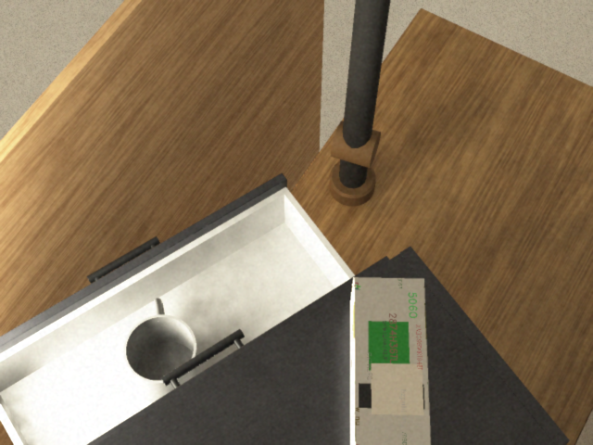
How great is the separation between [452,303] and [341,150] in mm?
523

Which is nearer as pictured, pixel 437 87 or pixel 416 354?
pixel 416 354

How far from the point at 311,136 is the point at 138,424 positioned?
4.807 ft

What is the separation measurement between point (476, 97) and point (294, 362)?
874 mm

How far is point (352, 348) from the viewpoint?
1007mm

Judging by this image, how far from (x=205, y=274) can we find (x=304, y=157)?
3.694 ft

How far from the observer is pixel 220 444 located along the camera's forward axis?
1.005 m

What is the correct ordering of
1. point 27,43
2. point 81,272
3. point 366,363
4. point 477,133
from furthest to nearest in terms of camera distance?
1. point 27,43
2. point 477,133
3. point 81,272
4. point 366,363

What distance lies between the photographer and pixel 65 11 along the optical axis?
2884 millimetres

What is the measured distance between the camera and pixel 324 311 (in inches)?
42.21

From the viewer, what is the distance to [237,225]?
1.301 m

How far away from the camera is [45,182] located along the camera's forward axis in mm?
1379

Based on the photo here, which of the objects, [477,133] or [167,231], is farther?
[167,231]

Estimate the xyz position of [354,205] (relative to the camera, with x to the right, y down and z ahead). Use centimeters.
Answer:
(9.5, -2.8, 166.5)

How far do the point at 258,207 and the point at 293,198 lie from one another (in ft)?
0.150

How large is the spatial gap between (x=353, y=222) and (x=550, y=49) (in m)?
1.397

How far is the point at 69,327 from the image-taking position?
4.074 feet

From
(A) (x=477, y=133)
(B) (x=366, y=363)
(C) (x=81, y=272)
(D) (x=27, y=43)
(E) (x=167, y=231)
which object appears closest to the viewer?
(B) (x=366, y=363)

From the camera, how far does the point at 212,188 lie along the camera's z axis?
1974mm

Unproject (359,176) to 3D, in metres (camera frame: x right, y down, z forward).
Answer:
(0.100, -0.073, 1.618)

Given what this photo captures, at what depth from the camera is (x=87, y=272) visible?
164.0 cm

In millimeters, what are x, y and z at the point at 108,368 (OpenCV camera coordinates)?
(-237, 184, 1281)
